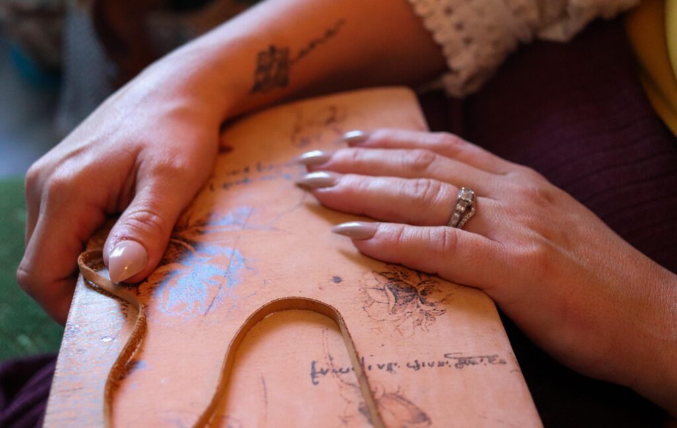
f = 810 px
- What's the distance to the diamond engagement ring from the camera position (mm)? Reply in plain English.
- Somewhere near 343 millimetres.
